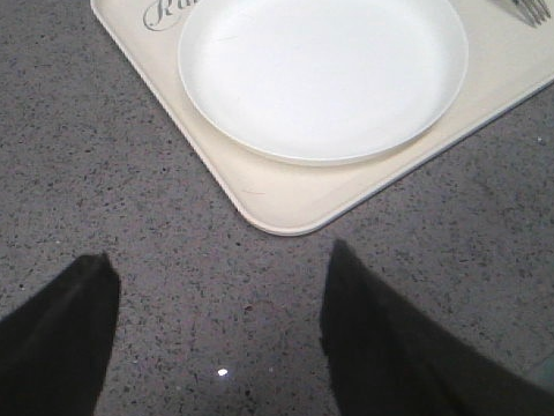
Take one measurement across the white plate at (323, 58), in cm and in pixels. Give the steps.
Physical size ~ 18.2 cm
Edge pixels: (178, 58), (466, 58)
Size in the image = 466 - 178 = 288 px
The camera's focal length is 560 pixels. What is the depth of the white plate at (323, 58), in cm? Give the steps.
Distance = focal length * physical size / size in the image = 560 * 18.2 / 288 = 35.4 cm
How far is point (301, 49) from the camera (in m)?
0.390
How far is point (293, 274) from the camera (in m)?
0.306
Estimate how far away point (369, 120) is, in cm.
35.1
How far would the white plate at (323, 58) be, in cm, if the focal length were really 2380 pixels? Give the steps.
Distance = focal length * physical size / size in the image = 2380 * 18.2 / 288 = 150.4 cm
